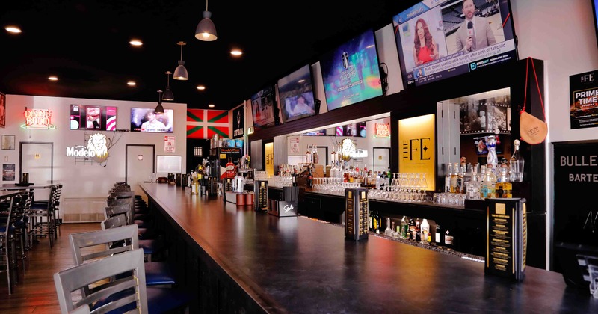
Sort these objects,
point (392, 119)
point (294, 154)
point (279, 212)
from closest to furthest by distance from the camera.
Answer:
point (279, 212), point (392, 119), point (294, 154)

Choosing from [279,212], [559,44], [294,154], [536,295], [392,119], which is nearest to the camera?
[536,295]

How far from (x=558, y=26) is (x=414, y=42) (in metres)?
1.55

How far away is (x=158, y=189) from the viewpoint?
6543 mm

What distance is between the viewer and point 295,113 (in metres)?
8.09

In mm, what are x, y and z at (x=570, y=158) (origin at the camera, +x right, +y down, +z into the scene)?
(2231, 9, 3377)

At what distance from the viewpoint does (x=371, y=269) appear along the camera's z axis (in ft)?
4.53

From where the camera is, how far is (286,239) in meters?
1.99

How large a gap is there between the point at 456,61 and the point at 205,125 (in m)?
9.87

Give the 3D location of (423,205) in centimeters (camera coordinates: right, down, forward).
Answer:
(118, 46, 390)

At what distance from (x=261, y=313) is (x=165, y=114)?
11667mm

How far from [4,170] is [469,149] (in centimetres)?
1107

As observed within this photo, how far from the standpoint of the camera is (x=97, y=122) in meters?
11.3

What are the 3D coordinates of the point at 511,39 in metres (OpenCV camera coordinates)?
(1.89, -1.04, 3.65)

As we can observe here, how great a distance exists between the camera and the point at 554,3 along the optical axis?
136 inches

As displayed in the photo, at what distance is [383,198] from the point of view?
179 inches

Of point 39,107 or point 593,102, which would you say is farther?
point 39,107

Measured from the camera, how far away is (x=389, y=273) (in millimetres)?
1332

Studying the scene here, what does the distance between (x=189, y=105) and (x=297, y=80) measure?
5.43 m

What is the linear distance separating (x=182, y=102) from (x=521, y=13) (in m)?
9.77

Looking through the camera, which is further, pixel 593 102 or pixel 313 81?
pixel 313 81

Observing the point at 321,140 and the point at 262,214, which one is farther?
the point at 321,140

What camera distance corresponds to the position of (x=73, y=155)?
36.5 ft
